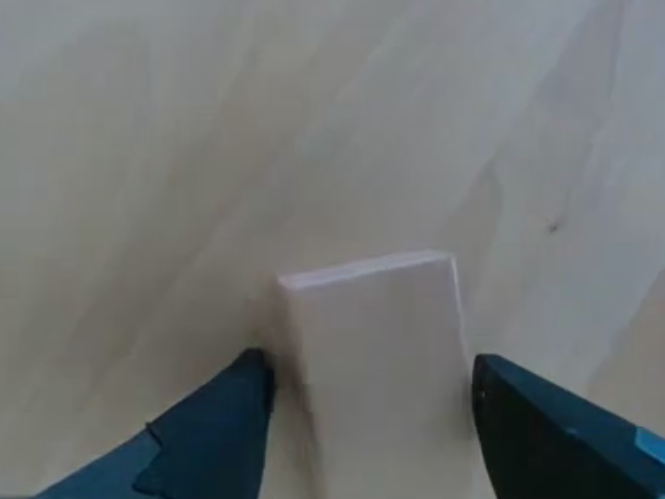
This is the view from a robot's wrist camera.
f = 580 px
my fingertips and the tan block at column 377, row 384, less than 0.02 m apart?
Yes.
